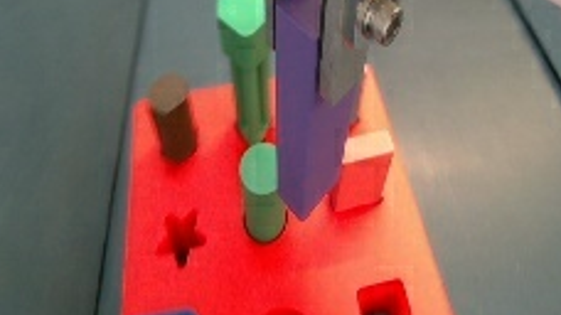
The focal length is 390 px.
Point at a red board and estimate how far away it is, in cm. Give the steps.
Position in the image: (330, 276)
Edges: (126, 264), (434, 264)
Size in pixels = 434 - 126 = 308 px
Actual size ~ 23.0 cm
Depth = focal length * actual size / size in pixels = 390 * 23.0 / 308 = 29.1 cm
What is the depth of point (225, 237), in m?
0.298
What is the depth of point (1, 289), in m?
0.266
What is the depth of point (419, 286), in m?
0.281
